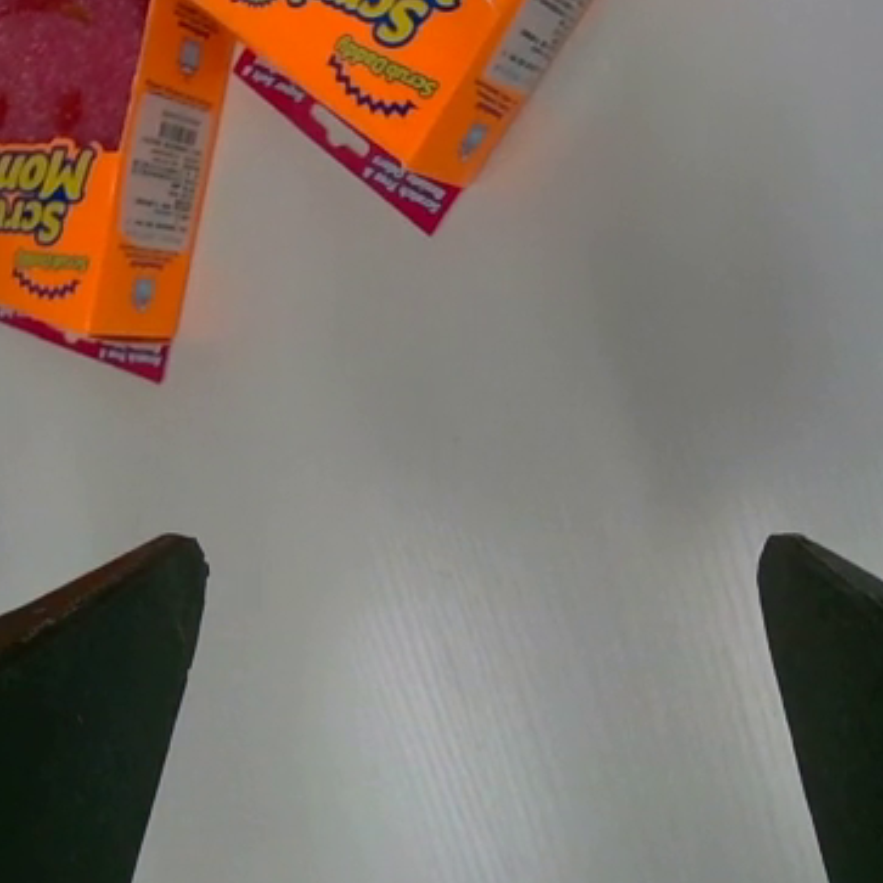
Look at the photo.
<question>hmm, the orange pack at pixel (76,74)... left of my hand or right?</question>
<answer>Left.</answer>
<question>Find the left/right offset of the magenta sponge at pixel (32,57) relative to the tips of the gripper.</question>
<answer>0.154 meters left.</answer>
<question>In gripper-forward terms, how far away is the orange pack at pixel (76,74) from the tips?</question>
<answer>0.210 meters.</answer>
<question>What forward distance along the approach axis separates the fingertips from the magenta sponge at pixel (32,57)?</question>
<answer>0.221 meters.</answer>
